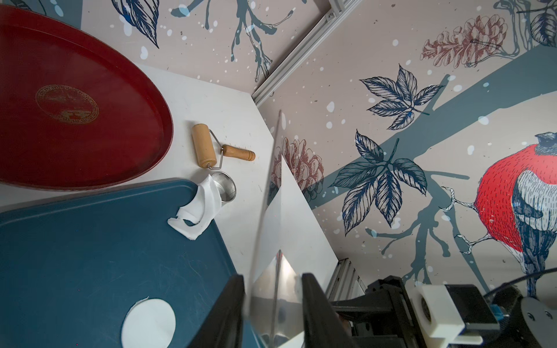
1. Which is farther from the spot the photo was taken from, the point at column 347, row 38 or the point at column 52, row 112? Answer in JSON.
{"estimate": "point at column 347, row 38"}
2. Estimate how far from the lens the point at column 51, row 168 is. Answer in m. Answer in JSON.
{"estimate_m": 0.262}
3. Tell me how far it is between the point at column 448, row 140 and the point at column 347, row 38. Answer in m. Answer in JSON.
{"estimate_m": 0.431}
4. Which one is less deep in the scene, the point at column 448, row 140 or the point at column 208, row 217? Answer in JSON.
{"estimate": "point at column 208, row 217"}
